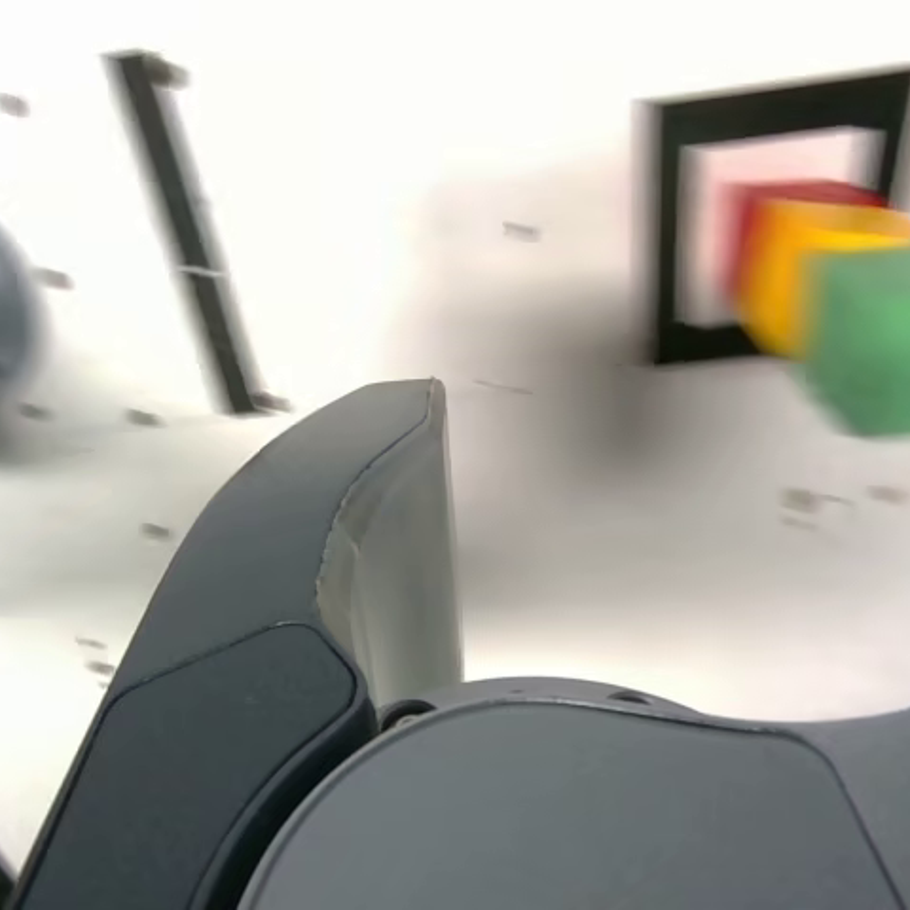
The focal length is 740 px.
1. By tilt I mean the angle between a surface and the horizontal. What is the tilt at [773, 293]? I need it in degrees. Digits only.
87
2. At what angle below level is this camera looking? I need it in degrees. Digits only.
58
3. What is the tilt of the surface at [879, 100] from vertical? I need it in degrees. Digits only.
89
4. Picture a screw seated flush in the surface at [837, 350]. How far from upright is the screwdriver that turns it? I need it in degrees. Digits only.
87
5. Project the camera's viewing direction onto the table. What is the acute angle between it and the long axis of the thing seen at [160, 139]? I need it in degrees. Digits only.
11
